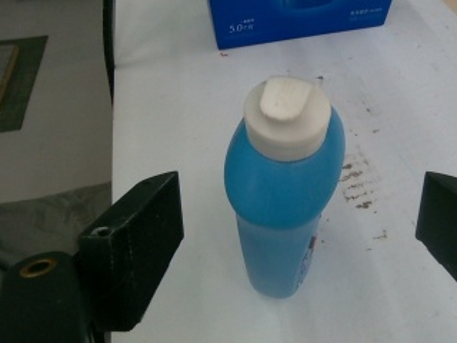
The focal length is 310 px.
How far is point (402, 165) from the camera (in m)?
0.322
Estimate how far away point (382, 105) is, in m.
0.366
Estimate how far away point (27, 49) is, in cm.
144.5
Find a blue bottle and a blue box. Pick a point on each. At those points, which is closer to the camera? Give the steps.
Blue bottle: pixel (284, 157), depth ≈ 11.6 cm
Blue box: pixel (252, 22), depth ≈ 39.7 cm
Compare the depths: 11.6 < 39.7
Answer: blue bottle
